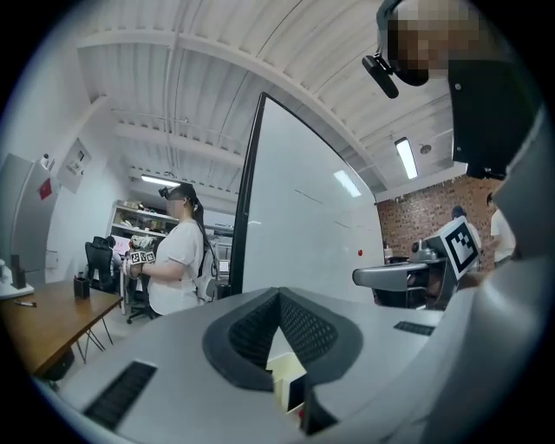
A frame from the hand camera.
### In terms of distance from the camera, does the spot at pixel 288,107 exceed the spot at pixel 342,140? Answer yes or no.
no

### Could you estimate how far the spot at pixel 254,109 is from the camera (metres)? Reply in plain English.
About 1.61 meters.

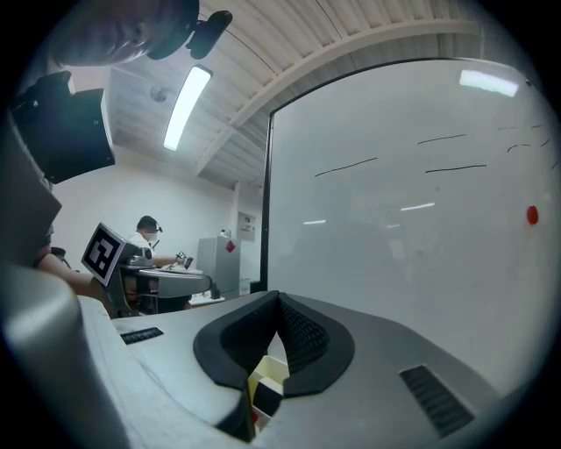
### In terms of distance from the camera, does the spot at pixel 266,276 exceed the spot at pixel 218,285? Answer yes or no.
no

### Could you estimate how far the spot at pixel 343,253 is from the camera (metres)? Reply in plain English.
About 0.22 meters.

